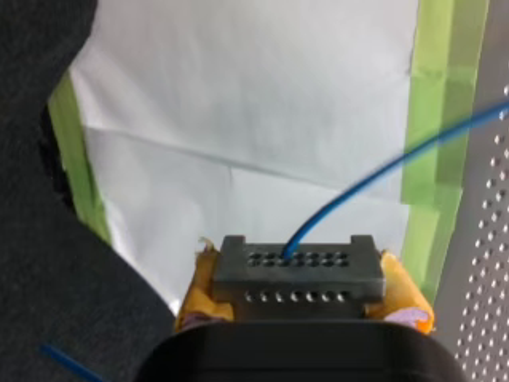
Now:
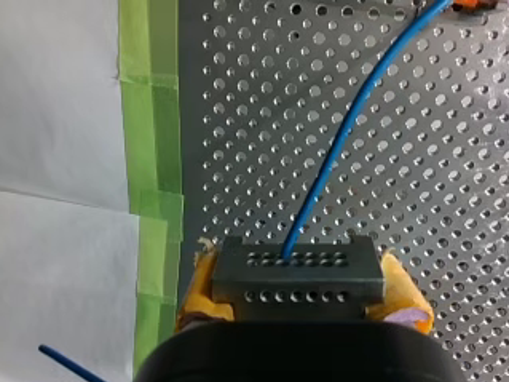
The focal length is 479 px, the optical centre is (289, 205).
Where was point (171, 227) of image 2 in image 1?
[443, 219]
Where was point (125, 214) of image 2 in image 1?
[395, 205]
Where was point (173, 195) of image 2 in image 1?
[450, 189]
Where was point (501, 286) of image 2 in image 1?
out of view
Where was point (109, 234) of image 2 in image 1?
[376, 221]
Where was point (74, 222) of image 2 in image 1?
[342, 208]
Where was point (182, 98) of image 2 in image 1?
[478, 93]
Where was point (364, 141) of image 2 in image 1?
out of view
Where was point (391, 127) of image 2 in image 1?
out of view
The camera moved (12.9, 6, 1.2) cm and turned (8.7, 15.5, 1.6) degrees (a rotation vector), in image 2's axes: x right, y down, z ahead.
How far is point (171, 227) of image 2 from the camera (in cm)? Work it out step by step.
Match in image 1: (443, 219)
Lens distortion: small
Without the rotation = (443, 219) rotated by (-8.7, -15.5, -1.6) degrees = (311, 288)
Disparity in x = 311 - 171 = 140 px
Pixels from centre = 311 - 289 = 22 px
Depth = (focal length · move right - pixels from centre · move ahead) / disparity = (479 · 12.9 - 22 · 1.2) / 140 = (6179.1 - 26.4) / 140 = 6152.7 / 140 = 43.9 cm
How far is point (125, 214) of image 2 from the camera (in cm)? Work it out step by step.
Match in image 1: (395, 205)
Lens distortion: small
Without the rotation = (395, 205) rotated by (-8.7, -15.5, -1.6) degrees = (265, 277)
Disparity in x = 265 - 125 = 140 px
Pixels from centre = 265 - 289 = -24 px
Depth = (focal length · move right - pixels from centre · move ahead) / disparity = (479 · 12.9 - (-24) · 1.2) / 140 = (6179.1 - (-28.8)) / 140 = 6207.9 / 140 = 44.3 cm
